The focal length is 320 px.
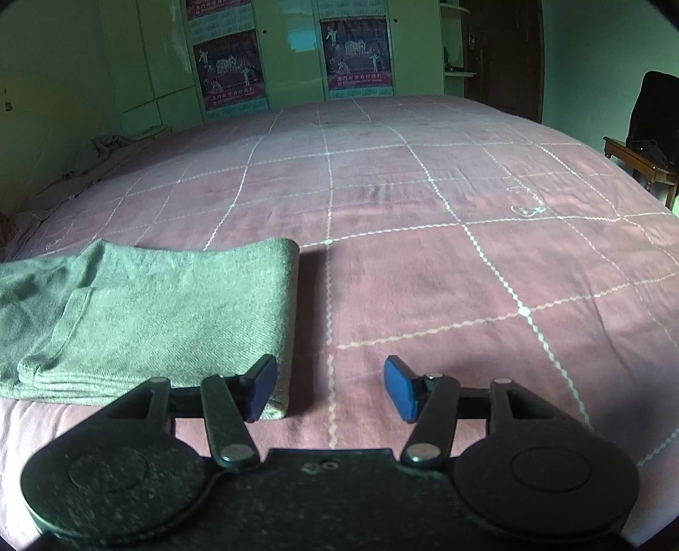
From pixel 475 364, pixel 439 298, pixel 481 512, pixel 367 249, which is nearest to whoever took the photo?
pixel 481 512

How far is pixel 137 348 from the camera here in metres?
0.22

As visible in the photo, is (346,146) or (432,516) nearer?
(432,516)

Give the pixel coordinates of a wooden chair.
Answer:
(640, 161)

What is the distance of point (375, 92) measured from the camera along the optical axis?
1.61 meters

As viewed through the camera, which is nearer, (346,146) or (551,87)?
(346,146)

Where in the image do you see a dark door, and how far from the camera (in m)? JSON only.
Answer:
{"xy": [504, 55], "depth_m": 1.729}

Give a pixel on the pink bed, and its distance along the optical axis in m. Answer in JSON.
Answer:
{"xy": [424, 221], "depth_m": 0.338}

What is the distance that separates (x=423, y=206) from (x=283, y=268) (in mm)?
195

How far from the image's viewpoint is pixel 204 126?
1.14 m

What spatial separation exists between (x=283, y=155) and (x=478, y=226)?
1.316ft

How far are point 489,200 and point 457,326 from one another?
0.24 meters

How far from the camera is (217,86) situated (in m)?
1.48

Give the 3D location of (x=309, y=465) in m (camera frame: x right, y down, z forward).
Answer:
(-0.005, 0.035, 0.055)

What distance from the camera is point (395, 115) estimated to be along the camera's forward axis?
30.70 inches

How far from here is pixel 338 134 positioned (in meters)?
0.64

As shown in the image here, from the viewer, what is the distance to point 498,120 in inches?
27.18

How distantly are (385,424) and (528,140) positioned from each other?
0.69 meters

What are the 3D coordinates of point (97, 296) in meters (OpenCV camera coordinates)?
(-0.266, 0.008, 0.284)

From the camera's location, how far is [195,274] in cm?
29.2

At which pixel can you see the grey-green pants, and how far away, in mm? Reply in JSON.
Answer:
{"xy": [161, 313], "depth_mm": 253}
